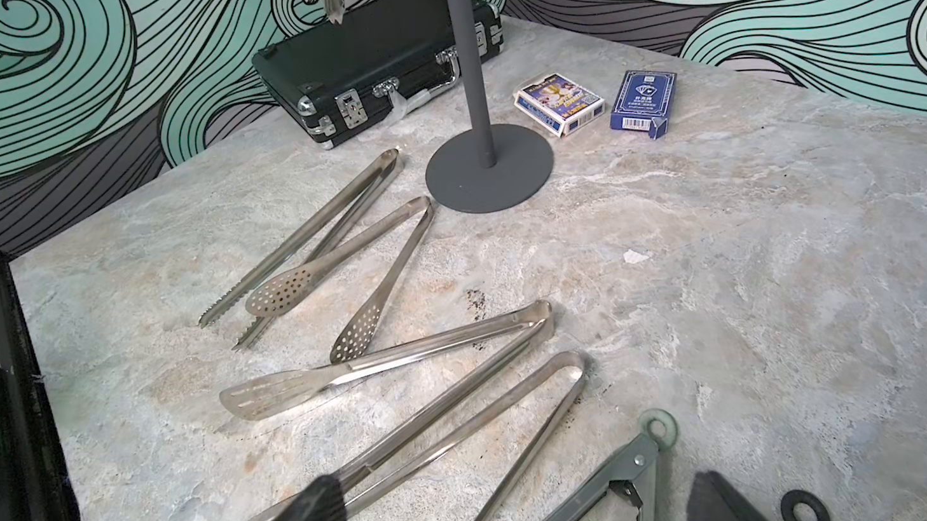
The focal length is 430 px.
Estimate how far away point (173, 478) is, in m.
0.312
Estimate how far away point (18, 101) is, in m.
0.486
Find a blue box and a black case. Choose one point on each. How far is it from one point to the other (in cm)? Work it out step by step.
Blue box: pixel (643, 101), depth ~ 49.8 cm
Black case: pixel (329, 72), depth ~ 54.1 cm
Offset in the image plane ~ 38.6 cm
Depth offset = 54.1 - 49.8 = 4.3 cm
Total distance = sqrt(offset in the image plane**2 + depth offset**2) = sqrt(38.6**2 + 4.3**2) = 38.8 cm
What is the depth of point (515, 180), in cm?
46.5
